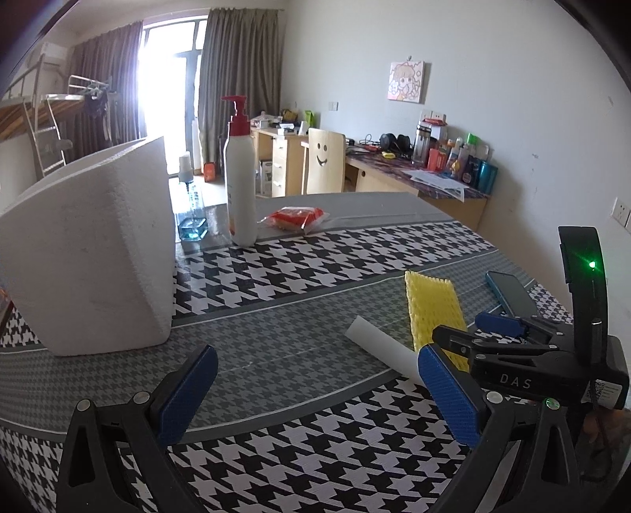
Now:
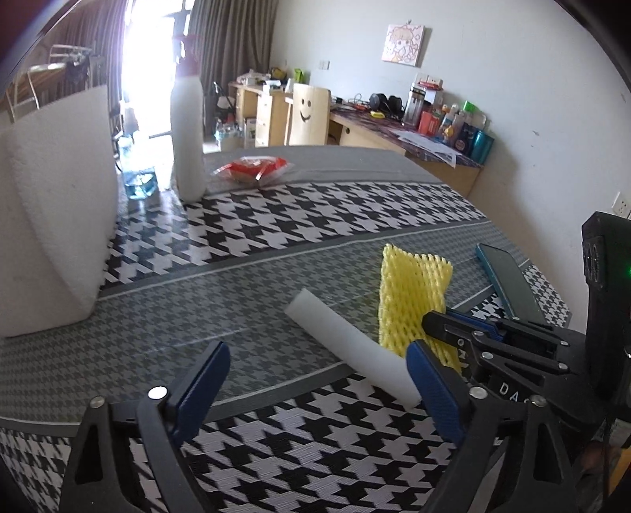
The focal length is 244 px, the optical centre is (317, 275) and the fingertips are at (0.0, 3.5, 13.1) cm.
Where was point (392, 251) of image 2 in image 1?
[412, 276]
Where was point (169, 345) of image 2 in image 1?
[252, 363]
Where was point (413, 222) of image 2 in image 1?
[432, 259]
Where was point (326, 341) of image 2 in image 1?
[378, 354]
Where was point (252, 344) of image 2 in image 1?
[322, 359]
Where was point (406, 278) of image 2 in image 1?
[427, 299]
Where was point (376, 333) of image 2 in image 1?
[412, 346]
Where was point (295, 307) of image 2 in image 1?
[352, 330]
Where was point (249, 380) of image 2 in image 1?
[324, 385]
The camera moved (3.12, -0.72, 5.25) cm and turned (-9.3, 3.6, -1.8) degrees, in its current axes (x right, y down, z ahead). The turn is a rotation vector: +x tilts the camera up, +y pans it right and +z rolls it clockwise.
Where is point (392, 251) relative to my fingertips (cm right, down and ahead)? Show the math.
In image 1: (412, 276)
Lens distortion: too large to triangulate
Estimated depth ≈ 17.5 cm
Right of the camera ≈ 5.6 cm
Down from the camera ≈ -1.8 cm
Offset = (right, down, depth) - fingertips = (5.6, -1.8, 17.5) - (0.0, 3.5, 13.1) = (5.6, -5.3, 4.4) cm
Between the fingers? no
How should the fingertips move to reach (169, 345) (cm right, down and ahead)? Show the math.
In image 1: (252, 363)
Lens distortion: too large to triangulate
Estimated depth ≈ 13.2 cm
Right of the camera ≈ -9.6 cm
Down from the camera ≈ 4.6 cm
Offset = (right, down, depth) - fingertips = (-9.6, 4.6, 13.2) - (0.0, 3.5, 13.1) = (-9.6, 1.1, 0.1) cm
Between the fingers? no
